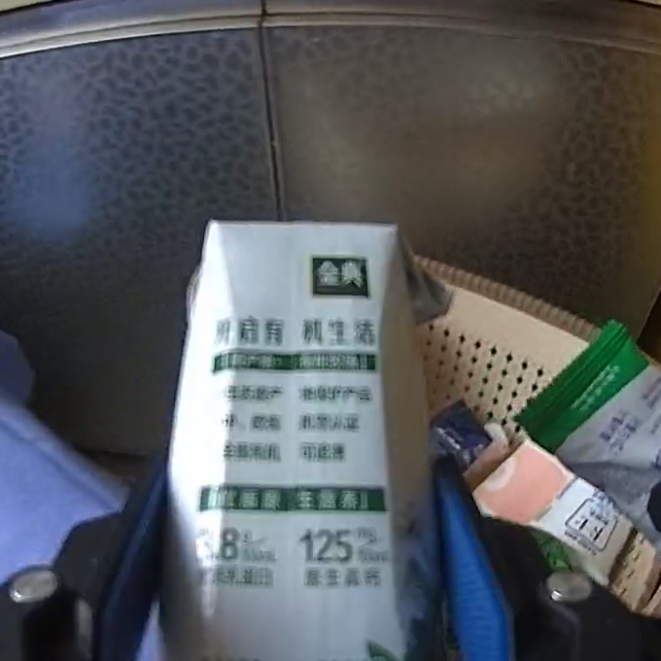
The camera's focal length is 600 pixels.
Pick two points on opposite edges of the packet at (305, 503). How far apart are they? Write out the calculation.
Real size ≈ 4.7 cm
Opposite edges: (171, 502), (433, 505)
Size in pixels = sqrt((433 - 171)^2 + (505 - 502)^2) = 262 px
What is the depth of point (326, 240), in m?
0.133
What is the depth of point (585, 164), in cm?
43.2
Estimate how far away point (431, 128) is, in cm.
43.3
